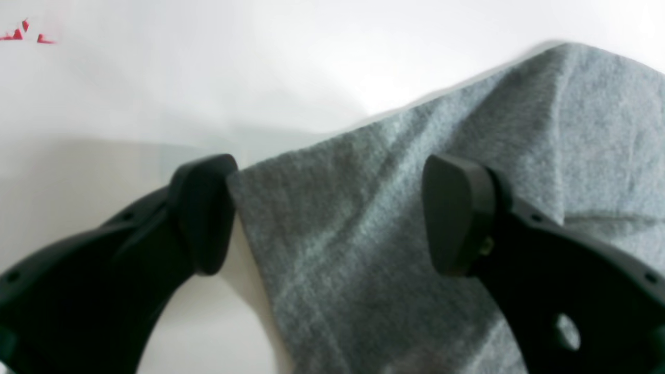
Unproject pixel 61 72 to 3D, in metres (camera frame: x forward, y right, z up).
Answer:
(0.101, -0.101, 0.043)

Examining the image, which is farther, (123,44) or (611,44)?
(611,44)

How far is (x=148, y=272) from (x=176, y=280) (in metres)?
0.010

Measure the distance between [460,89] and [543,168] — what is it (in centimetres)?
5.7

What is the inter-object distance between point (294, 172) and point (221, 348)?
0.080 m

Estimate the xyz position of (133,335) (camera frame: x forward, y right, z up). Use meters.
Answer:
(0.063, -0.046, -0.033)

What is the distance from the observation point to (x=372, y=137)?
135 mm

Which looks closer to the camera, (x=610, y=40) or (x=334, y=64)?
(x=334, y=64)

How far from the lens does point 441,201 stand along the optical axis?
0.087 metres

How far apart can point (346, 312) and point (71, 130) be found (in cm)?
13.3

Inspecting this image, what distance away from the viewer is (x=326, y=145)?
128mm

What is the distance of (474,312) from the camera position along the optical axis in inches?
5.14

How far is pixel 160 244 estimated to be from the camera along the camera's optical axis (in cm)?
6.8

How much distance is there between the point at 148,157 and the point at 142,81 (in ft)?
0.097

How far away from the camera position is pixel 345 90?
0.432 ft

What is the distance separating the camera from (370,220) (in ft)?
0.445

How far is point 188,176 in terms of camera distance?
0.244 feet

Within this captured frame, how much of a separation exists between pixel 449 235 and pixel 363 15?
0.111 m

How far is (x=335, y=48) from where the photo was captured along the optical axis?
0.427 feet

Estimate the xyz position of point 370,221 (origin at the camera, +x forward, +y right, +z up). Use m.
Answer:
(0.136, 0.016, -0.015)

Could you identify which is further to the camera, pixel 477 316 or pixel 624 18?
pixel 624 18
